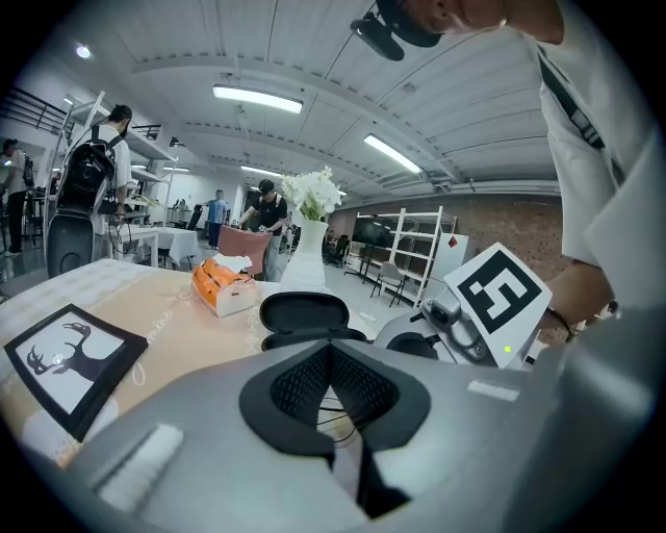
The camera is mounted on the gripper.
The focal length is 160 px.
Could you estimate how far pixel (297,185) is from the camera? [m]
=> 0.27
Could you estimate how far pixel (433,173) is from the camera? [m]
=> 2.96
Could you estimate how far pixel (387,165) is from the camera? [m]
=> 3.35
Could you estimate how far pixel (374,256) is from the camera? [m]
=> 4.89
Could you estimate how far pixel (228,131) is from the camera? [m]
=> 2.53
Could you estimate how far pixel (314,333) is from the camera? [m]
=> 0.25
Determine the distance from pixel (297,185) to pixel (228,131). [m]
=> 4.26
Less than 4 m from the camera: is that where pixel (346,143) is? Yes or no?
=> yes
